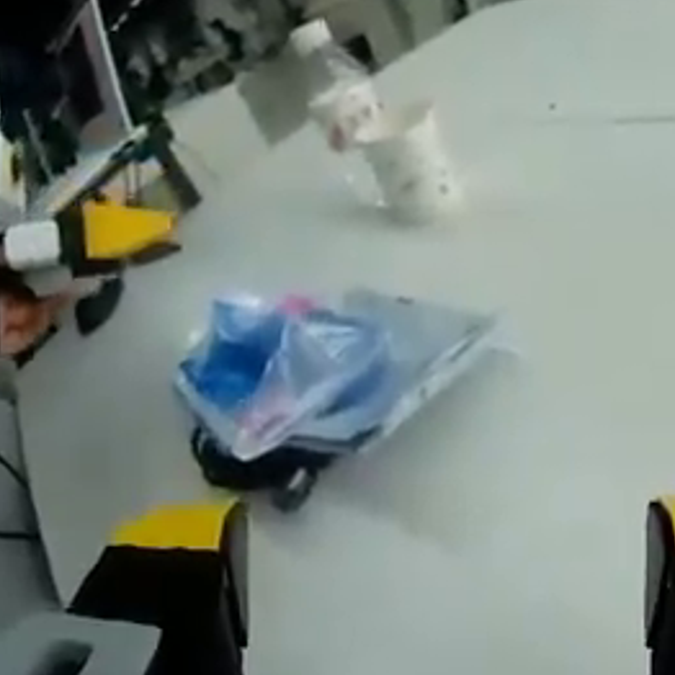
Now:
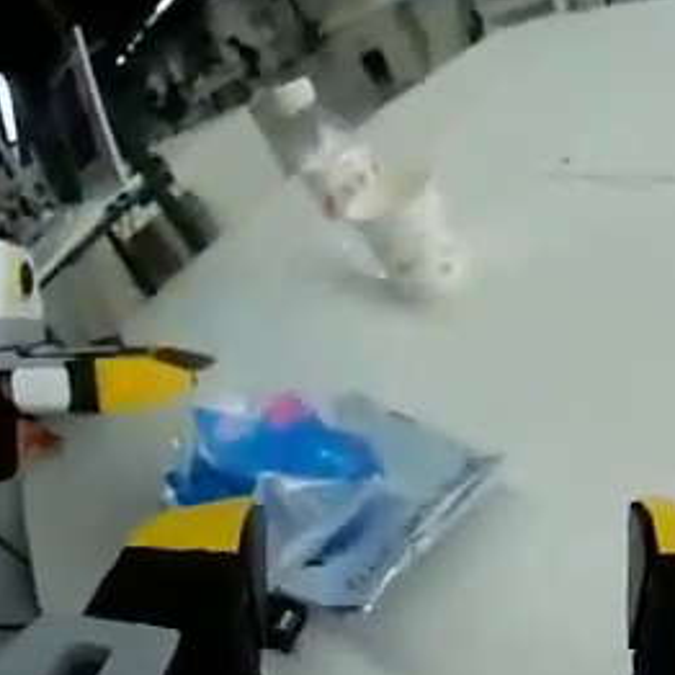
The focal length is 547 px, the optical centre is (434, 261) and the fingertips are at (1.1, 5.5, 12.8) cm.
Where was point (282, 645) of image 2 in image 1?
[292, 504]
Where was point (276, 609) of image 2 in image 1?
[289, 466]
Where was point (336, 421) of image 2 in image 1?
[344, 310]
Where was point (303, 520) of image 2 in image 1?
[321, 367]
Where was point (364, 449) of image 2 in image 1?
[371, 330]
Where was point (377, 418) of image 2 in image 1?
[382, 306]
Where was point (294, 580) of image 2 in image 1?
[310, 427]
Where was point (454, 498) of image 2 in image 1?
[459, 347]
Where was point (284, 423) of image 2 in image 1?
[296, 315]
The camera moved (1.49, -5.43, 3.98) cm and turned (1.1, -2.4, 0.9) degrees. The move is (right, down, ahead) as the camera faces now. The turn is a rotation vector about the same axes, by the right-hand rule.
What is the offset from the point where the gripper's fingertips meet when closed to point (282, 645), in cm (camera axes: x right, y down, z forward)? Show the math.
In image 1: (292, 504)
Lens distortion: too large to triangulate
Estimated depth ≈ 20.1 cm
Right of the camera ≈ -7.1 cm
Down from the camera ≈ 17.9 cm
From the fingertips = (right, down, depth) - fingertips = (-7.1, 17.9, 20.1) - (1.1, 5.5, 12.8) = (-8.2, 12.4, 7.3) cm
Between the fingers? no
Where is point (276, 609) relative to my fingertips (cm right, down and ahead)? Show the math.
In image 1: (289, 466)
Lens distortion: too large to triangulate
Estimated depth ≈ 21.5 cm
Right of the camera ≈ -7.5 cm
Down from the camera ≈ 16.7 cm
From the fingertips = (right, down, depth) - fingertips = (-7.5, 16.7, 21.5) - (1.1, 5.5, 12.8) = (-8.6, 11.2, 8.7) cm
Between the fingers? no
